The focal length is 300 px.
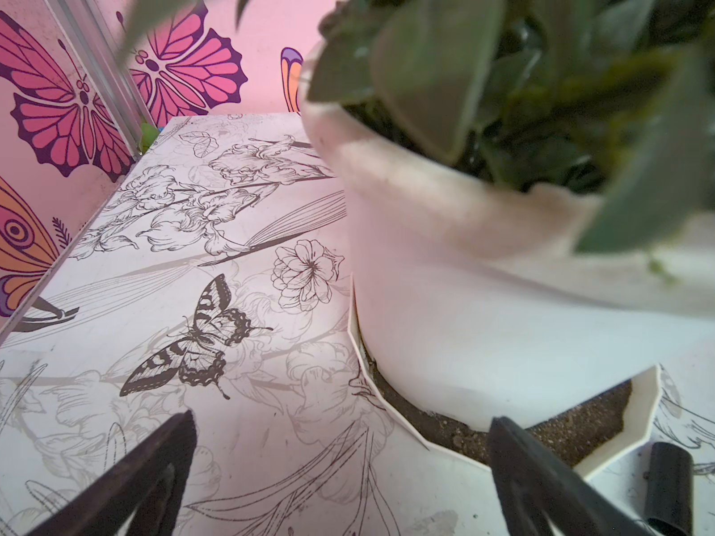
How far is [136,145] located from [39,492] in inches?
15.54

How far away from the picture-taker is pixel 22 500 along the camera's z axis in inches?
5.50

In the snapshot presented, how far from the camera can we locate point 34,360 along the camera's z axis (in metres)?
0.183

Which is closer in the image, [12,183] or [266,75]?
[12,183]

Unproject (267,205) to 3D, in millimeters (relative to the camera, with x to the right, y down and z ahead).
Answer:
(-85, -55, 273)

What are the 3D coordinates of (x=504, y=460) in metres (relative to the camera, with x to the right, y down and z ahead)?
(0.042, 0.051, 0.090)

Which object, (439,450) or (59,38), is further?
(59,38)

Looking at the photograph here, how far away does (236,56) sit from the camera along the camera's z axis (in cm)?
35.9

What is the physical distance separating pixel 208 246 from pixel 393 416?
7.30 inches

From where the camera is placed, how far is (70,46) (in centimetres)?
31.1

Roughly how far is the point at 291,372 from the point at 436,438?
8.6 centimetres

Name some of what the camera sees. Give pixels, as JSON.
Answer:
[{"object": "plant", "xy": [554, 93]}]

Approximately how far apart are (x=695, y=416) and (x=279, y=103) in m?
0.458

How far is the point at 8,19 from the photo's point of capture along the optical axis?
0.823 feet

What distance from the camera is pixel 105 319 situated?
0.201 meters

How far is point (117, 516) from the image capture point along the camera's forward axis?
0.197 feet

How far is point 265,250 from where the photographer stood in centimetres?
23.9

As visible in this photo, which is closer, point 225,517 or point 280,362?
point 225,517
